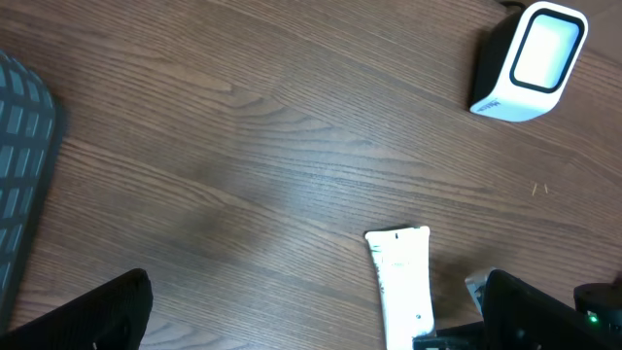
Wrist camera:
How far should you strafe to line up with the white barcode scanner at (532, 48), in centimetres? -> Probably 25.4 centimetres right.
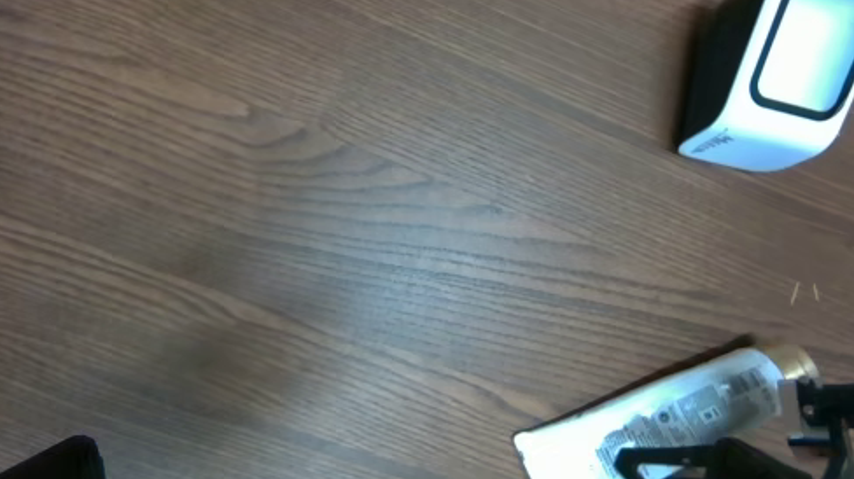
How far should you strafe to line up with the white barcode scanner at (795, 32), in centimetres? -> Probably 25.6 centimetres right.
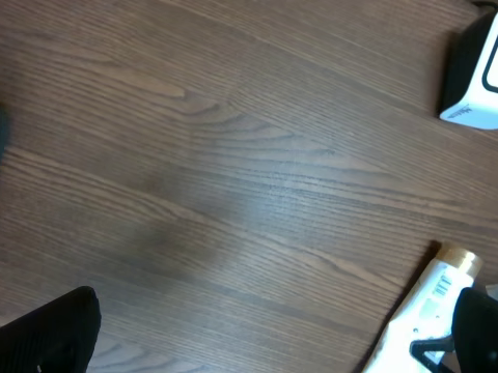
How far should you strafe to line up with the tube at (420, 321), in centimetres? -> Probably 17.5 centimetres right.
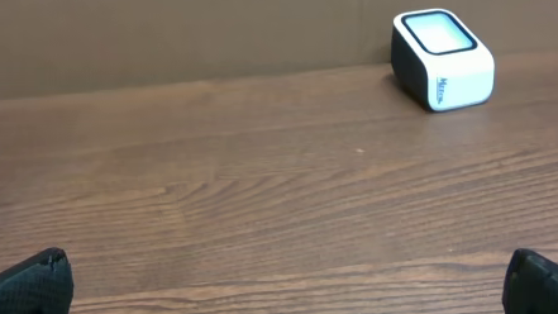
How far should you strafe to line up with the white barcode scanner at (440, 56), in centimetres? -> Probably 18.5 centimetres right.
